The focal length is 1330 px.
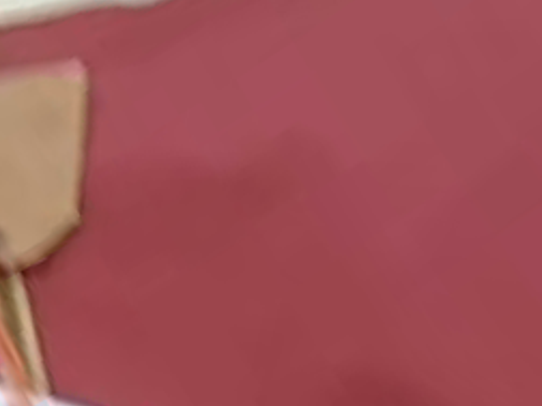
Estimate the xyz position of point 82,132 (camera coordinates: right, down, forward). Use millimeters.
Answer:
(-70, -26, 488)

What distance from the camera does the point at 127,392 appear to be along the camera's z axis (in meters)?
0.416

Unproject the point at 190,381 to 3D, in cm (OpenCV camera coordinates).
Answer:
(-2.5, 5.6, 41.3)

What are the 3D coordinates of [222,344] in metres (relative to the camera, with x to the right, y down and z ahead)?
(-0.015, 0.045, 0.420)

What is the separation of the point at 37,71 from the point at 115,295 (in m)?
0.118

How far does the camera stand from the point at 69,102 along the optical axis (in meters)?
0.499

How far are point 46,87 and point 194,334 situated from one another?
0.134 m

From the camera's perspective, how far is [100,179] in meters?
0.473

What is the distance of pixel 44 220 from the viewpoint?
0.464 metres

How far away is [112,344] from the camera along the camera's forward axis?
16.88 inches

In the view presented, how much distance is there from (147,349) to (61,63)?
0.145 metres

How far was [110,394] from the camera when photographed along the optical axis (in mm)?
416

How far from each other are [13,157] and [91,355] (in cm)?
9.5

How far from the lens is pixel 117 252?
452 mm

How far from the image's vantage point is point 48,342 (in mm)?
433

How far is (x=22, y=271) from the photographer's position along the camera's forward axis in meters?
0.452
